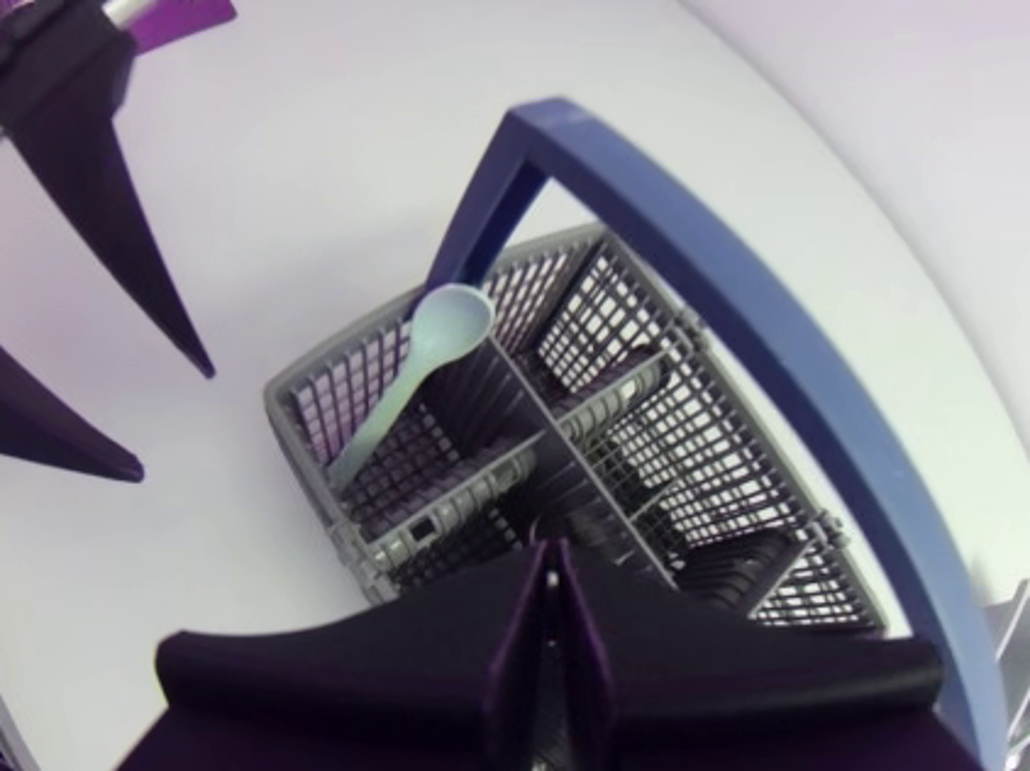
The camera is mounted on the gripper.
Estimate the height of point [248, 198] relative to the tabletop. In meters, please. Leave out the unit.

0.00

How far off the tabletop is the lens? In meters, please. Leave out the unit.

0.28

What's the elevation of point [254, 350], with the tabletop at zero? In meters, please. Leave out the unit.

0.00

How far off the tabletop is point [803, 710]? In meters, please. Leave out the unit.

0.24

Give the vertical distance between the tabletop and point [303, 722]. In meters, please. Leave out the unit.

0.23

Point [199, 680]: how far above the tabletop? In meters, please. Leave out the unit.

0.23

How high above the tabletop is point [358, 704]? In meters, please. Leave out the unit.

0.23

